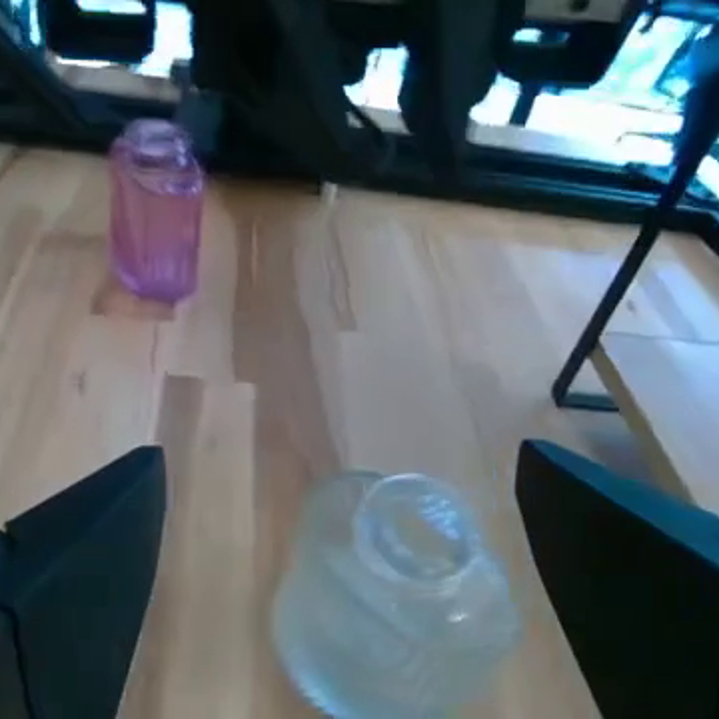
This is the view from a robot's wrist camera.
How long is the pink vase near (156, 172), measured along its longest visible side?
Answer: 9.3 cm.
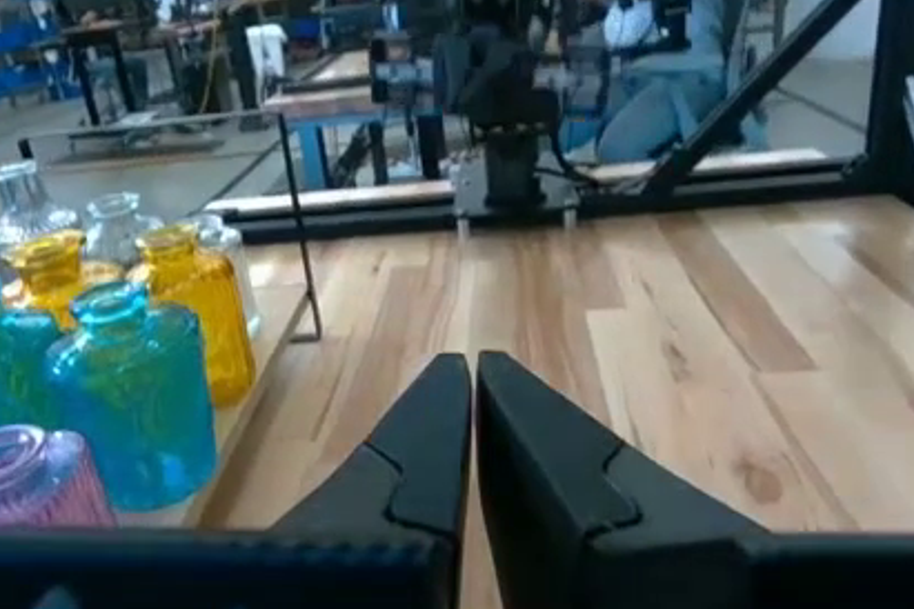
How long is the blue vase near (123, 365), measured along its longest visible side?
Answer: 10.4 cm.
